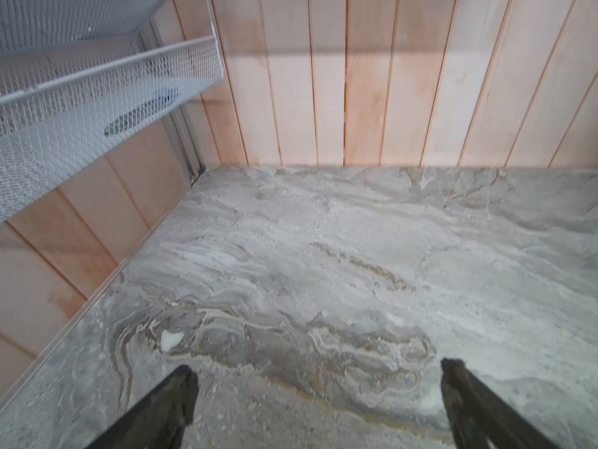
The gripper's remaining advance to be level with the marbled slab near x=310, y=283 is 0.148 meters.
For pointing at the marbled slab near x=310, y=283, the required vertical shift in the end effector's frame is down.
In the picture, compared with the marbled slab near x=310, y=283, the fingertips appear lower.
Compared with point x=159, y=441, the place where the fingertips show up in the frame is higher.
